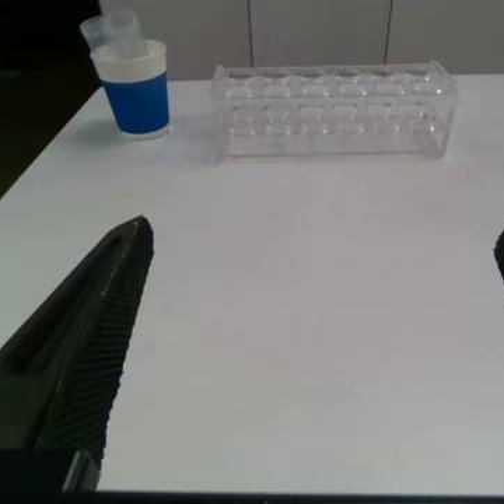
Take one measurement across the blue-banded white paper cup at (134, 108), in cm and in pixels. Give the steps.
Actual size ≈ 8.5 cm
Edges: (129, 58), (137, 138)
Apparent size = sqrt((137 - 129)^2 + (138 - 58)^2) = 80 px
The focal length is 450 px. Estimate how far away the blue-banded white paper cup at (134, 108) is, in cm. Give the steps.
Depth = focal length * actual size / apparent size = 450 * 8.5 / 80 = 47.8 cm
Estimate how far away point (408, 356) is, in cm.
27.7
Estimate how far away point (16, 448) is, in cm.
6.2
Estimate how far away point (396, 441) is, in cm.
23.5
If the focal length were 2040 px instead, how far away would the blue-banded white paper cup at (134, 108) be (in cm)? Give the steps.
Depth = focal length * actual size / apparent size = 2040 * 8.5 / 80 = 216.8 cm
